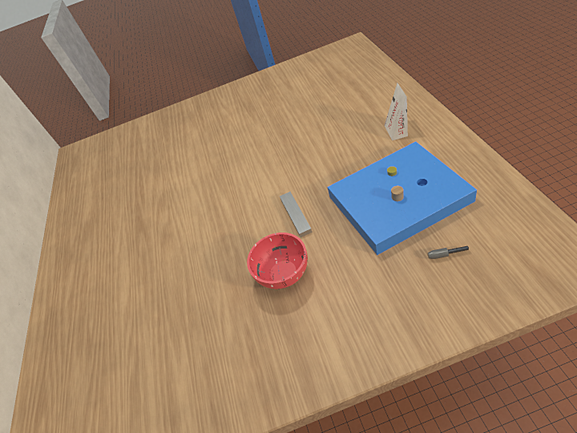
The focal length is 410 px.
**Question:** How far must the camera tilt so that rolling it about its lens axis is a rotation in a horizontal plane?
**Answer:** 43 deg

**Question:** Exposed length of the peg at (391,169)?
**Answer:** 0.008 metres

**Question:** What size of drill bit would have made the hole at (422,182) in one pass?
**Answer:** 0.017 metres

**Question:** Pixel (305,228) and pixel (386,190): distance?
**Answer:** 0.147 metres

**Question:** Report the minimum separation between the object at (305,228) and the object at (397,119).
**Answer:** 0.223 metres

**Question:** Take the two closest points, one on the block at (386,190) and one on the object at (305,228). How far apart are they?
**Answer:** 0.058 metres

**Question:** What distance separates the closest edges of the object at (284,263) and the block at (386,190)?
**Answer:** 0.092 metres

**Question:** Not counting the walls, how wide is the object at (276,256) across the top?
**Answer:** 0.085 metres

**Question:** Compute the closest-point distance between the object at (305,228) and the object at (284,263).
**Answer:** 0.033 metres

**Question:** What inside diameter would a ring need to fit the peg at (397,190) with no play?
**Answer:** 0.019 metres

